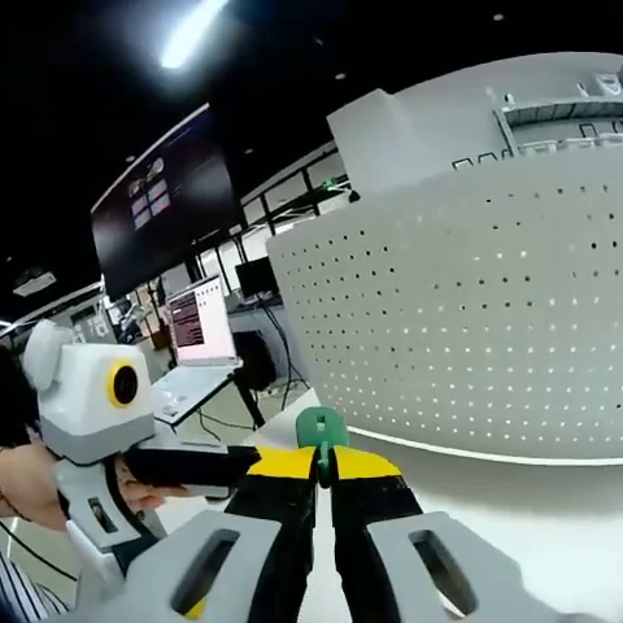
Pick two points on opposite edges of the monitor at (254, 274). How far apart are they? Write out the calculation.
Real size ≈ 35.4 cm
Endpoints: (251, 261), (260, 292)
Apparent size = √((260 - 251)² + (292 - 261)²) = 32 px
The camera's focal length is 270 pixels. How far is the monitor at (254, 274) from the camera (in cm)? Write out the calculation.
Depth = focal length · real size / apparent size = 270 · 35.4 / 32 = 298.7 cm
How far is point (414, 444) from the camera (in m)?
0.390
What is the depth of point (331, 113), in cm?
245.3
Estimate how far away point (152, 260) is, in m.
0.630
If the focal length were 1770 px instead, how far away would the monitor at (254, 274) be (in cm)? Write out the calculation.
Depth = focal length · real size / apparent size = 1770 · 35.4 / 32 = 1958.1 cm
